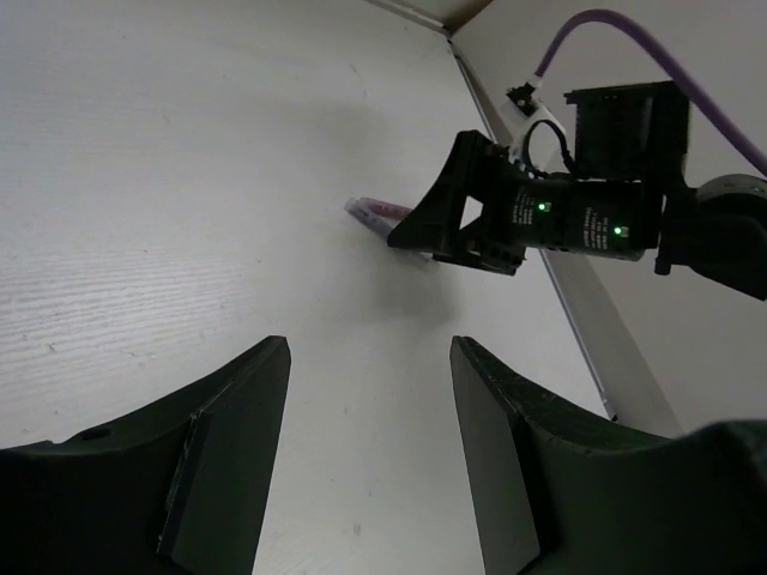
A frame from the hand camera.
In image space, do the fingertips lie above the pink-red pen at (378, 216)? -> no
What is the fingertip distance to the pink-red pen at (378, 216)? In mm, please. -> around 316 mm
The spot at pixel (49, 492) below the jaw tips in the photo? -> yes
